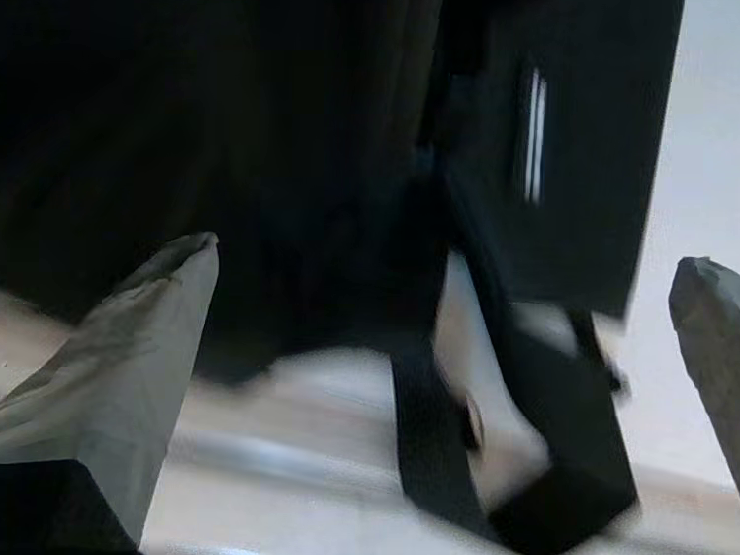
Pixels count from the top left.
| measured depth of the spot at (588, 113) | 294 millimeters |
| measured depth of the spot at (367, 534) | 265 millimeters |
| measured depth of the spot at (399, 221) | 256 millimeters |
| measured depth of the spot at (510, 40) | 281 millimeters |
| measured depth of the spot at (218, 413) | 255 millimeters |
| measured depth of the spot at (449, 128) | 268 millimeters |
